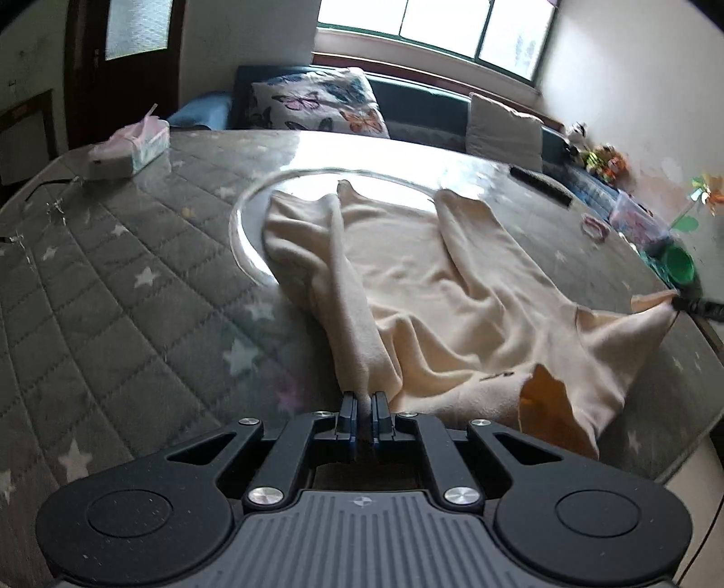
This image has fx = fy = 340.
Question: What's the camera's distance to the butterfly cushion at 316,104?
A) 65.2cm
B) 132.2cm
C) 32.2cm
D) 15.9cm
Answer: B) 132.2cm

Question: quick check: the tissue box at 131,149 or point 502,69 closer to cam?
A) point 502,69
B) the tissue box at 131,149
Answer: B) the tissue box at 131,149

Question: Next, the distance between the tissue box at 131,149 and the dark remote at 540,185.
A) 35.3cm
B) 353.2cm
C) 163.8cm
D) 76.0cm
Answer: D) 76.0cm

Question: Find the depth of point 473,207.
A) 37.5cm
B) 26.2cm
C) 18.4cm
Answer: A) 37.5cm

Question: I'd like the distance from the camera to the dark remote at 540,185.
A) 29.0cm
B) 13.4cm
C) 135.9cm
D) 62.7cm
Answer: D) 62.7cm

